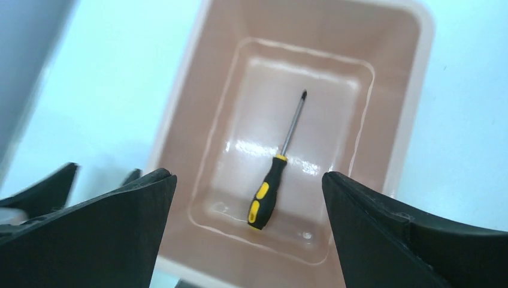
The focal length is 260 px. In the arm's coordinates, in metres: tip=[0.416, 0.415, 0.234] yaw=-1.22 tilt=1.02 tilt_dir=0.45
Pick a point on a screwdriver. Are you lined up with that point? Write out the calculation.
Screwdriver: pixel (267, 191)
Where the gripper would land, going straight down: (272, 177)
Error right in the picture: about -0.005 m
Error up in the picture: about -0.017 m
Picture right, in the arm's axes = (cos(yaw), sin(yaw)) = (cos(-1.22), sin(-1.22)) = (0.344, -0.939)
Picture up, in the arm's axes = (-sin(yaw), cos(yaw)) = (0.939, 0.344)
Move = error right * picture right + error up * picture up = -0.005 * (0.344, -0.939) + (-0.017) * (0.939, 0.344) = (-0.018, -0.001) m
New position = tip + move = (0.416, 0.415) + (-0.018, -0.001) = (0.398, 0.414) m
Length of the move = sqrt((-0.018)^2 + (-0.001)^2) = 0.018 m
Lined up (within 0.02 m)? 0.018 < 0.02, so yes
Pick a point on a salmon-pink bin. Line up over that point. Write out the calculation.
Salmon-pink bin: pixel (414, 102)
Where the gripper would land, going straight down: (272, 177)
Error right in the picture: about 0.131 m
Error up in the picture: about 0.064 m
Picture right, in the arm's axes = (cos(yaw), sin(yaw)) = (cos(-1.22), sin(-1.22)) = (0.344, -0.939)
Picture up, in the arm's axes = (-sin(yaw), cos(yaw)) = (0.939, 0.344)
Move = error right * picture right + error up * picture up = 0.131 * (0.344, -0.939) + 0.064 * (0.939, 0.344) = (0.105, -0.101) m
New position = tip + move = (0.416, 0.415) + (0.105, -0.101) = (0.521, 0.314) m
Length of the move = sqrt(0.105^2 + (-0.101)^2) = 0.146 m
Lined up to begin with (within 0.02 m)? 0.146 >= 0.02, so no
